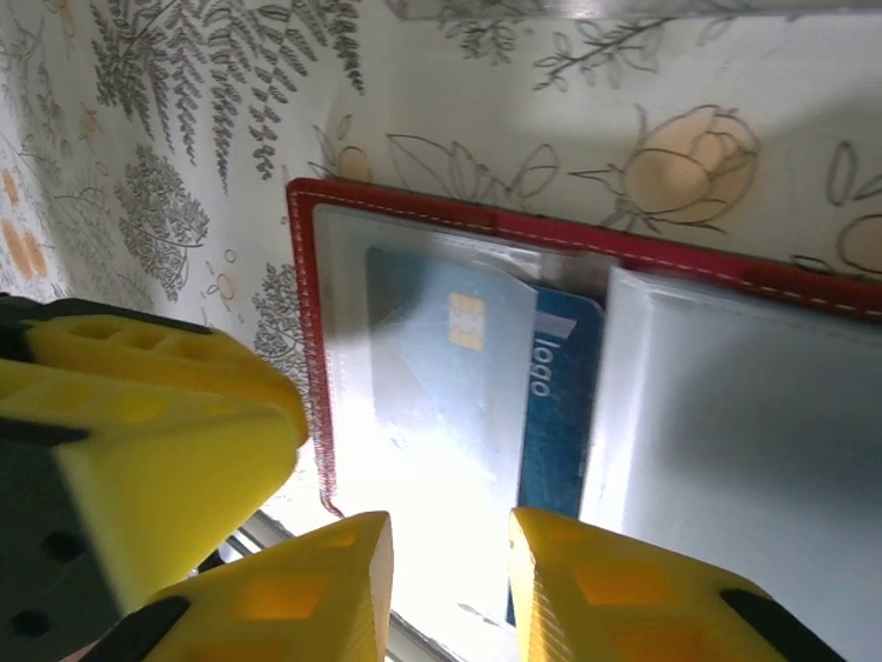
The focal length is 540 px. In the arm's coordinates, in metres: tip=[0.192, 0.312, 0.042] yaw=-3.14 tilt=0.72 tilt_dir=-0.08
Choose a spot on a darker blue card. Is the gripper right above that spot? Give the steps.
Darker blue card: at (560, 428)
Spot straight below the gripper: (536, 462)
Offset right in the picture ~ 0.005 m
Offset up in the picture ~ 0.010 m
Picture right, in the arm's axes = (cos(yaw), sin(yaw)) = (cos(-3.14), sin(-3.14)) = (-1.000, -0.002)
Picture up, in the arm's axes = (-sin(yaw), cos(yaw)) = (0.002, -1.000)
Move = offset right * picture right + offset up * picture up = 0.005 * (-1.000, -0.002) + 0.010 * (0.002, -1.000) = (-0.005, -0.010) m
New position = tip + move = (0.192, 0.312) + (-0.005, -0.010) = (0.187, 0.302) m
Distance to move = sqrt((-0.005)**2 + (-0.010)**2) = 0.011 m
Lined up (within 0.02 m)? 0.011 < 0.02, so yes
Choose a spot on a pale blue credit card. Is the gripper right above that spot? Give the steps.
Pale blue credit card: at (441, 386)
Spot straight below the gripper: (536, 462)
Offset right in the picture ~ -0.025 m
Offset up in the picture ~ 0.010 m
Picture right, in the arm's axes = (cos(yaw), sin(yaw)) = (cos(-3.14), sin(-3.14)) = (-1.000, -0.002)
Picture up, in the arm's axes = (-sin(yaw), cos(yaw)) = (0.002, -1.000)
Move = offset right * picture right + offset up * picture up = -0.025 * (-1.000, -0.002) + 0.010 * (0.002, -1.000) = (0.025, -0.010) m
New position = tip + move = (0.192, 0.312) + (0.025, -0.010) = (0.217, 0.302) m
Distance to move = sqrt(0.025**2 + (-0.010)**2) = 0.027 m
Lined up (within 0.02 m)? 0.027 >= 0.02, so no
